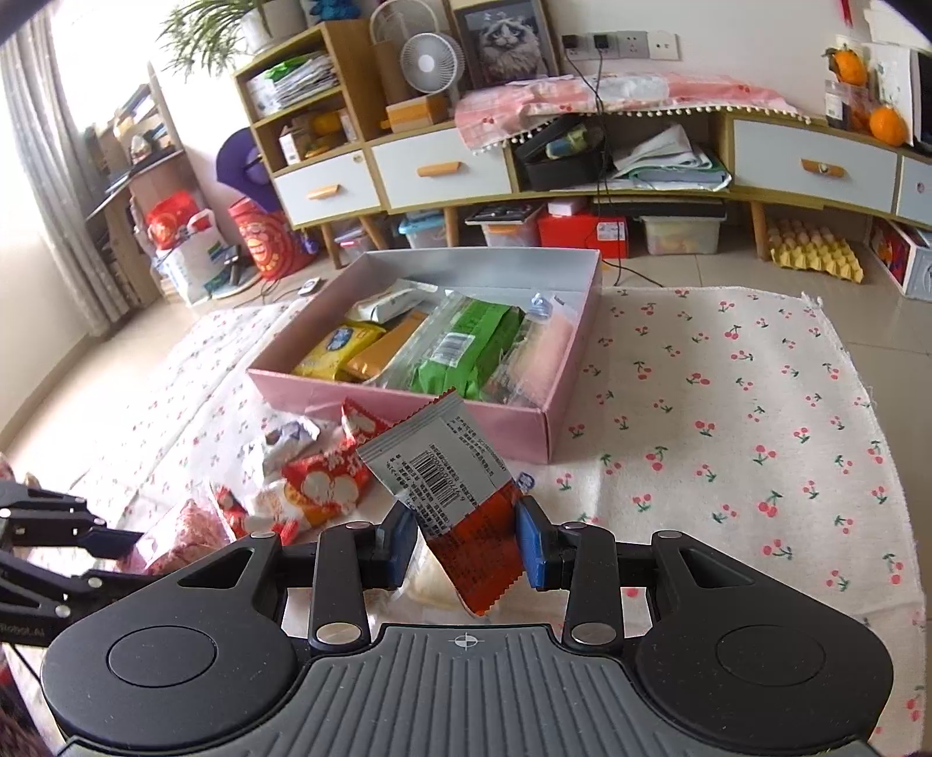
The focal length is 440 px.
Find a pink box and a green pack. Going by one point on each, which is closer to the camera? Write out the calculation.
Pink box: at (500, 274), depth: about 40.1 cm
Green pack: at (467, 356), depth: about 27.4 cm
Comparison: 27.4 < 40.1
Answer: green pack
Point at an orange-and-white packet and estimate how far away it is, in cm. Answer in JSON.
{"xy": [431, 461], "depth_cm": 13.3}
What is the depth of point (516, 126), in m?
0.866
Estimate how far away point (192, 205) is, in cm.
147.5
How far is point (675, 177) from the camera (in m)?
0.810
